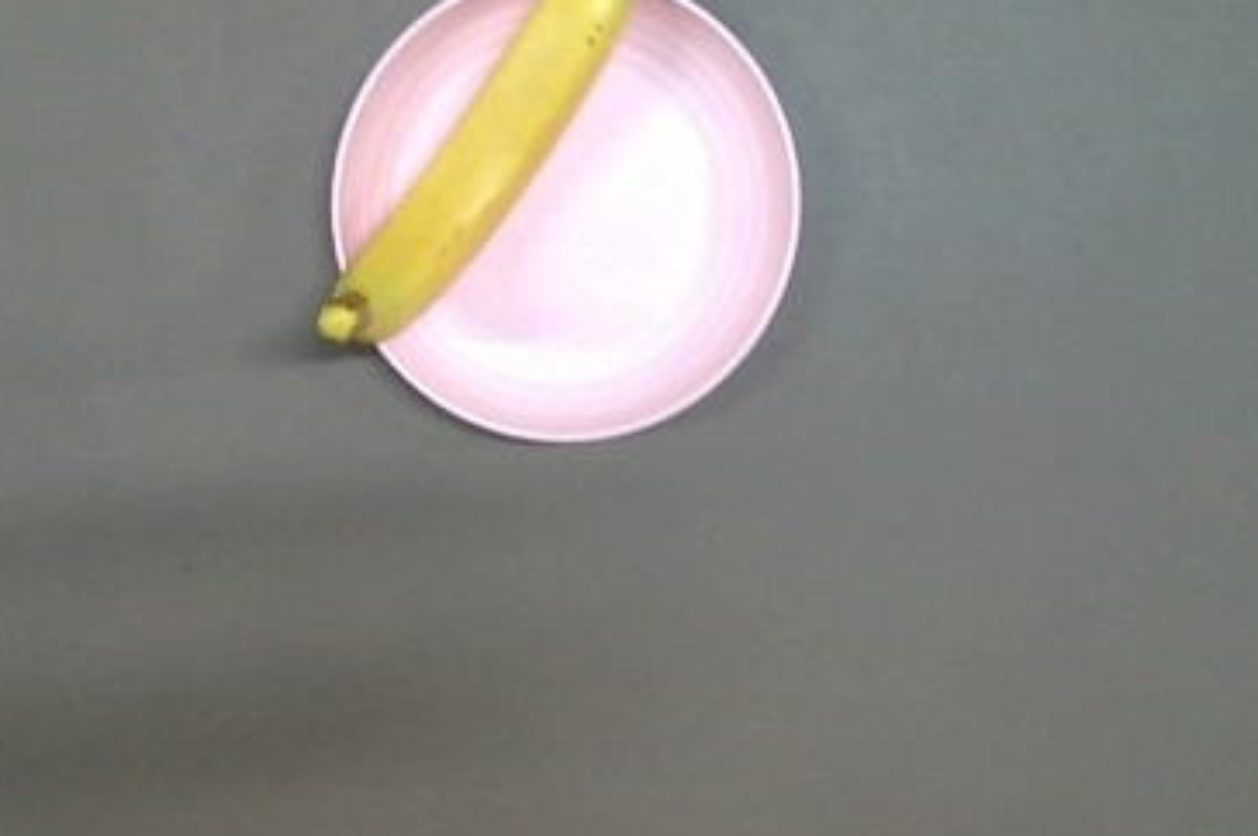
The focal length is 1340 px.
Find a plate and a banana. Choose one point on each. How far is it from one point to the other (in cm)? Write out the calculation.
Plate: pixel (665, 267), depth ≈ 57.8 cm
Banana: pixel (482, 150), depth ≈ 52.8 cm
Gap in the image plane ≈ 8.8 cm
Depth gap = 57.8 - 52.8 = 5.0 cm
Total distance = sqrt(gap in the image plane^2 + depth gap^2) = sqrt(8.8^2 + 5.0^2) = 10.1 cm
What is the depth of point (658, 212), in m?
0.57
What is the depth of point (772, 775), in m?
0.62
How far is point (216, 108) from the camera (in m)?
0.58
